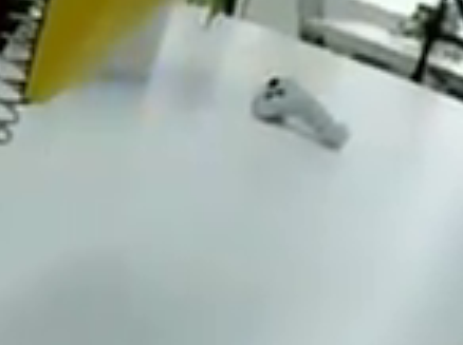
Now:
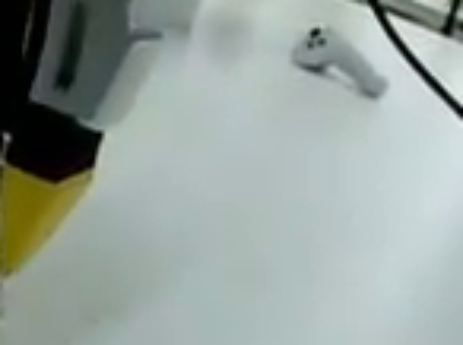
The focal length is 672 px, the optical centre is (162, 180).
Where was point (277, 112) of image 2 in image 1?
[237, 162]
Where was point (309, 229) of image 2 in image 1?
[261, 285]
